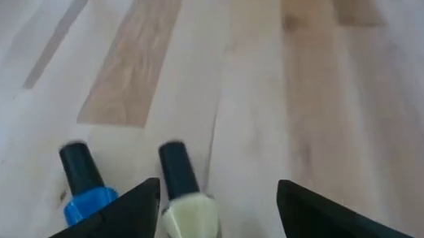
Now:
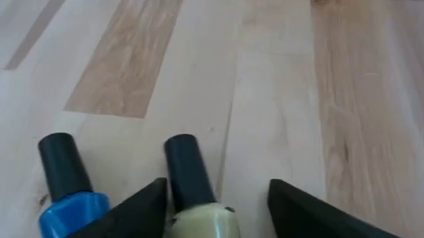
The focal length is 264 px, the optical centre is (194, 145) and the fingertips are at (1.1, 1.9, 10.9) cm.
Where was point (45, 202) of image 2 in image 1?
[65, 197]
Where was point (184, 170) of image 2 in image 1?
[177, 169]
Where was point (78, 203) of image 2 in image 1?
[94, 196]
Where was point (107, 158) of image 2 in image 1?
[113, 160]
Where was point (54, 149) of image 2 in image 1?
[73, 156]
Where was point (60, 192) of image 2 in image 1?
[79, 189]
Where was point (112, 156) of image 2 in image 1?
[118, 158]
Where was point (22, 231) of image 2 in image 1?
[46, 221]
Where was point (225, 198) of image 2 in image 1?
[210, 188]
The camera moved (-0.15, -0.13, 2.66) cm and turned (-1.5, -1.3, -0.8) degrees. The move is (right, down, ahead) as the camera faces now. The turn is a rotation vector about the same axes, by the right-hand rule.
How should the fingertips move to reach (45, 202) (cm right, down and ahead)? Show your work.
Match in image 1: (65, 197)
Lens distortion: small
Without the rotation = (65, 197) rotated by (1.5, 1.3, 0.8) degrees = (72, 188)
Disparity in x = 72 - 45 = 27 px
Pixels from centre = 72 - 194 = -122 px
Depth = (focal length * move right - pixels from centre * move ahead) / disparity = (264 * (-0.15) - (-122) * 2.66) / 27 = (-39.6 - (-324.52)) / 27 = 284.92 / 27 = 10.6 cm
Right of the camera = (x - centre x) * depth / focal length = (45 - 194) * 10.6 / 264 = -6.0 cm
Down from the camera = (y - centre y) * depth / focal length = (202 - 145) * 10.6 / 264 = 2.3 cm
Offset = (right, down, depth) - fingertips = (-6.0, 2.3, 10.6) - (1.1, 1.9, 10.9) = (-7.1, 0.4, -0.3) cm
Between the fingers? no
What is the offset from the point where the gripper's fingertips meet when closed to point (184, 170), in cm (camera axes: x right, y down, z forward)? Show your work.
Match in image 1: (177, 169)
Lens distortion: small
Without the rotation = (177, 169) rotated by (1.5, 1.3, 0.8) degrees = (183, 162)
Disparity in y = 162 - 170 = -8 px, too small to triangulate
Estimated depth: about 9.7 cm
Right of the camera = (x - centre x) * depth / focal length = (184 - 194) * 9.7 / 264 = -0.4 cm
Down from the camera = (y - centre y) * depth / focal length = (170 - 145) * 9.7 / 264 = 0.9 cm
Offset = (right, down, depth) - fingertips = (-0.4, 0.9, 9.7) - (1.1, 1.9, 10.9) = (-1.5, -1.0, -1.2) cm
Between the fingers? maybe
